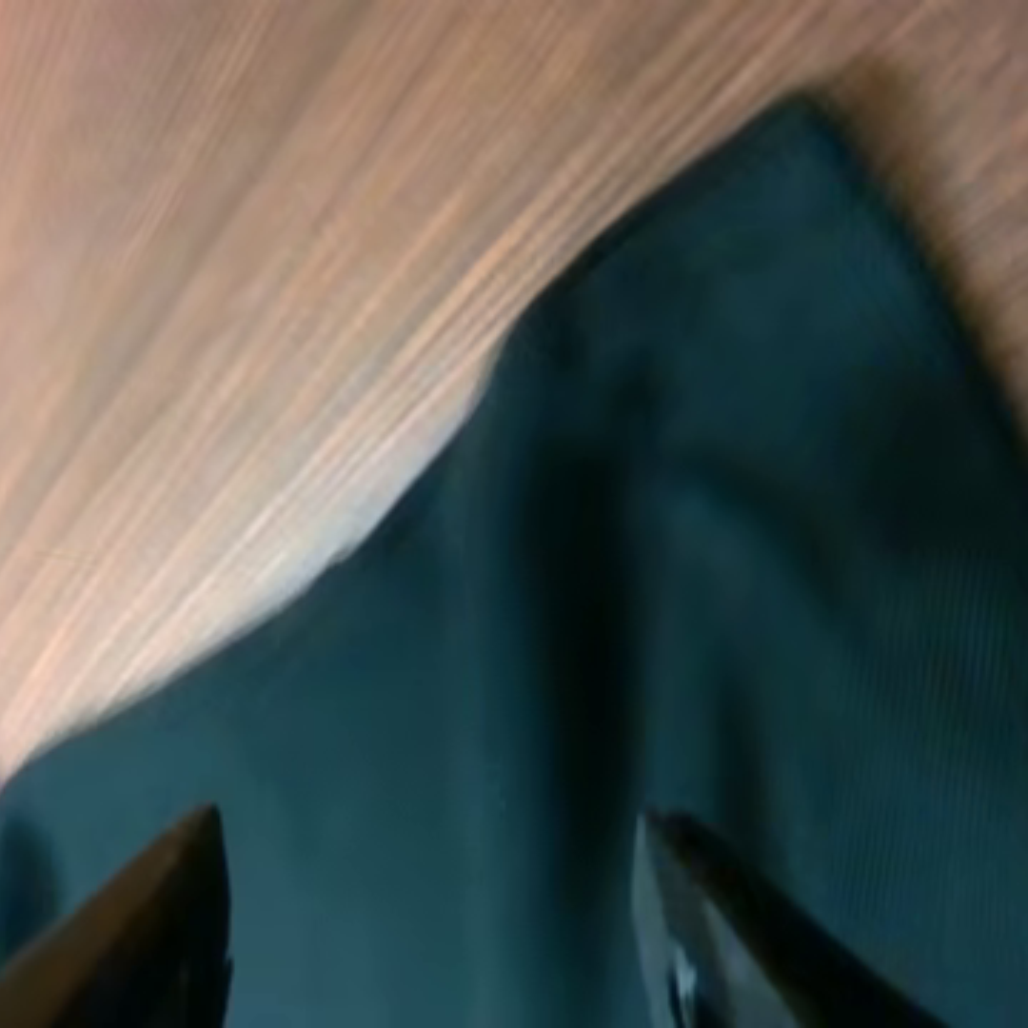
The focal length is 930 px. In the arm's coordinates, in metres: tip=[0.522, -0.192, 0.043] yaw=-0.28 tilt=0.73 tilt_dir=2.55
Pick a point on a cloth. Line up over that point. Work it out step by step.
Cloth: pixel (712, 601)
Going straight down, the gripper lands at: (694, 691)
Gap right in the image ≈ 0.002 m
Gap up in the image ≈ 0.014 m
Image right, in the arm's axes = (cos(yaw), sin(yaw)) = (cos(-0.28), sin(-0.28)) = (0.961, -0.276)
Image up, in the arm's axes = (-sin(yaw), cos(yaw)) = (0.276, 0.961)
Move = gap right × image right + gap up × image up = 0.002 × (0.961, -0.276) + 0.014 × (0.276, 0.961) = (0.006, 0.013) m
Goal = tip + move = (0.522, -0.192) + (0.006, 0.013) = (0.528, -0.179) m
Length of the move = √(0.006² + 0.013²) = 0.014 m
Lined up already (within 0.02 m)? 0.014 < 0.02, so yes
